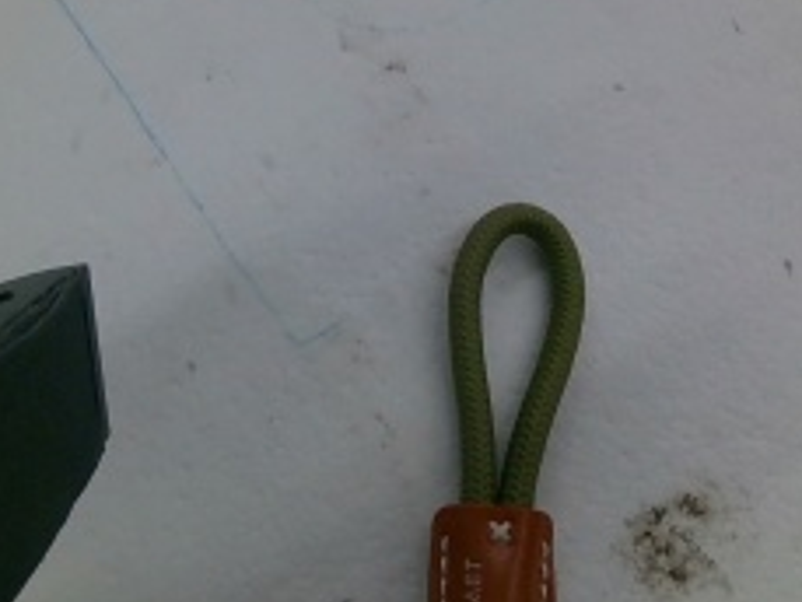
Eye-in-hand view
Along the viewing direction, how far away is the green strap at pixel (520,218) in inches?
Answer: 6.7 inches
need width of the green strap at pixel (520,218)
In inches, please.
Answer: 1.0 inches
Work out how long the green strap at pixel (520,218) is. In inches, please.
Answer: 2.5 inches
